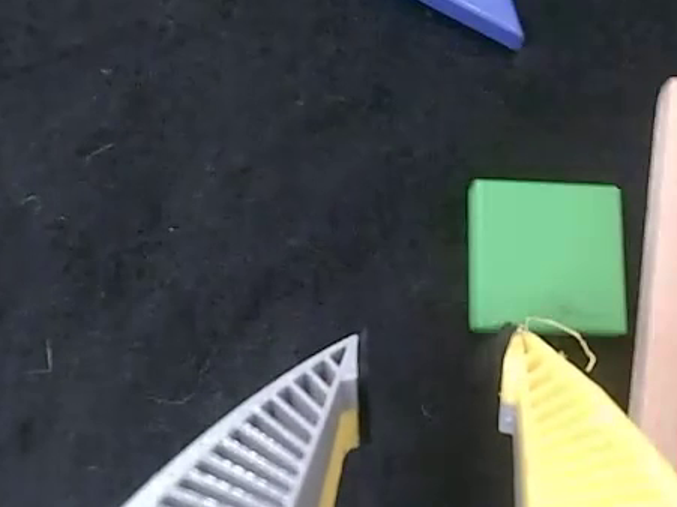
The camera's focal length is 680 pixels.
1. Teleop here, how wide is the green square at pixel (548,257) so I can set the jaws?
about 0.035 meters
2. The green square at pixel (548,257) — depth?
about 0.155 meters
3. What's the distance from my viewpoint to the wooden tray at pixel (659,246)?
about 0.158 meters
